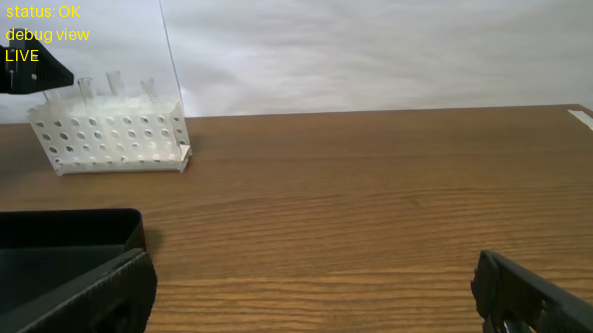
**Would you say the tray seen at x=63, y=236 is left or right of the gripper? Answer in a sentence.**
In the photo, the tray seen at x=63, y=236 is found to the left of the gripper.

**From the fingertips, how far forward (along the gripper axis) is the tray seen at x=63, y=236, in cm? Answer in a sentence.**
The axial distance from the jaws to the tray seen at x=63, y=236 is 15.1 cm.

